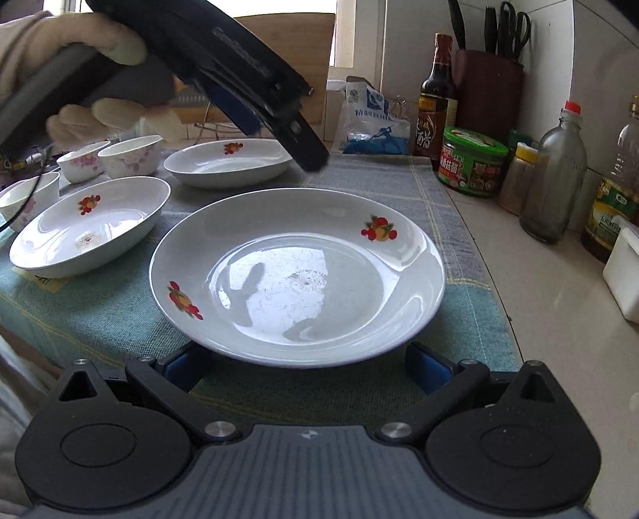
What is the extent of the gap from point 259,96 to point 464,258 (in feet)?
0.656

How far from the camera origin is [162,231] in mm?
245

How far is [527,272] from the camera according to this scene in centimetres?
22.3

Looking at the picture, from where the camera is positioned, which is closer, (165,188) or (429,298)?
(429,298)

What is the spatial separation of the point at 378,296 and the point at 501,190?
0.308m

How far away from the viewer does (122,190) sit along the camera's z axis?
27.8cm

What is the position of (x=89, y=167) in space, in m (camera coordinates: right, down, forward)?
(-0.376, -0.157, 0.367)

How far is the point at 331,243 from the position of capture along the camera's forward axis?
225 millimetres

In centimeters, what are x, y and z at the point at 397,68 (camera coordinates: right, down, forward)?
(15.2, -36.6, 47.0)

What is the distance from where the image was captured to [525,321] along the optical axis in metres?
0.171

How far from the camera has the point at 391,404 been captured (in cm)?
12.1

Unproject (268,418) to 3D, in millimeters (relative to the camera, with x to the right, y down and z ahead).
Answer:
(-22, 68, 114)

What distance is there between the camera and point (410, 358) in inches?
4.89

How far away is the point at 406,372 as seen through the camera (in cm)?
13.0

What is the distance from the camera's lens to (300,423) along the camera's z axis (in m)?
0.114

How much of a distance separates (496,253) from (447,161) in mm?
187

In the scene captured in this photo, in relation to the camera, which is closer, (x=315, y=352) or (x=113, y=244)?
(x=315, y=352)

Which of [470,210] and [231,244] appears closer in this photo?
[231,244]

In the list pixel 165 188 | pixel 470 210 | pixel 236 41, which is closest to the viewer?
pixel 236 41

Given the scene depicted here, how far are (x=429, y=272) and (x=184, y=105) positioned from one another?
558 millimetres

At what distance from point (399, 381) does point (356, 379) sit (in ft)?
0.069

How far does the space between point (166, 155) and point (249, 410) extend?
0.503 metres

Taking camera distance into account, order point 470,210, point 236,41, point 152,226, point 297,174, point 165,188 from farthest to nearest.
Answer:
1. point 297,174
2. point 470,210
3. point 165,188
4. point 152,226
5. point 236,41
